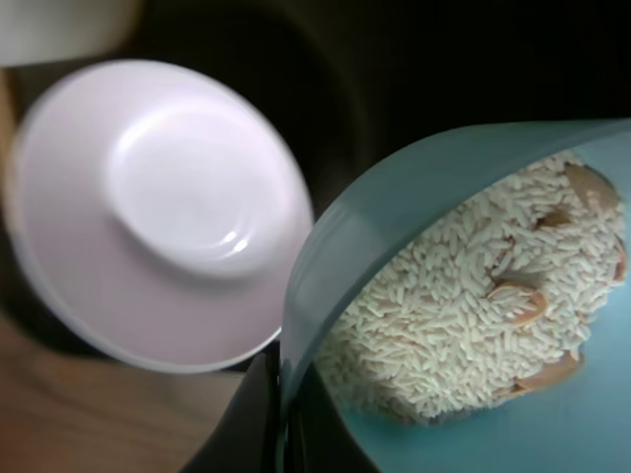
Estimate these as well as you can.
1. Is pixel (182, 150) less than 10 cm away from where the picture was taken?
No.
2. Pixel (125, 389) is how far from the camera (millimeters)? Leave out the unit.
244
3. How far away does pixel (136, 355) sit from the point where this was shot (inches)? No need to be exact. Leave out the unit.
7
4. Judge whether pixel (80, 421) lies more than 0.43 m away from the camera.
No.
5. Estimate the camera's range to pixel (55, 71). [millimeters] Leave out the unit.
182
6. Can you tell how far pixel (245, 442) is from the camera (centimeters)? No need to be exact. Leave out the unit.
6
